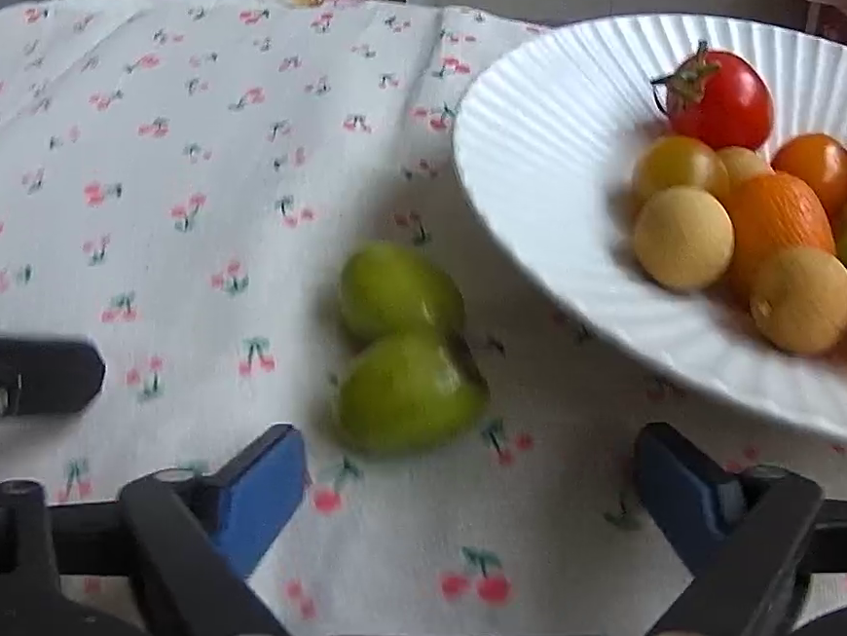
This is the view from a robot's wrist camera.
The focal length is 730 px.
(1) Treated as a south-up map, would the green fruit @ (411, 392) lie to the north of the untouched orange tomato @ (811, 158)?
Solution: yes
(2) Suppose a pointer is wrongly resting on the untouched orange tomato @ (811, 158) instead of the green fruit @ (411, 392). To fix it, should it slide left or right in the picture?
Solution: left
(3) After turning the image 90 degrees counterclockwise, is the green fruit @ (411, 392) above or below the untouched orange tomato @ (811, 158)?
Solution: below
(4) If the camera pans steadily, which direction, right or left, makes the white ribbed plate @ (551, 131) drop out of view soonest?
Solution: left
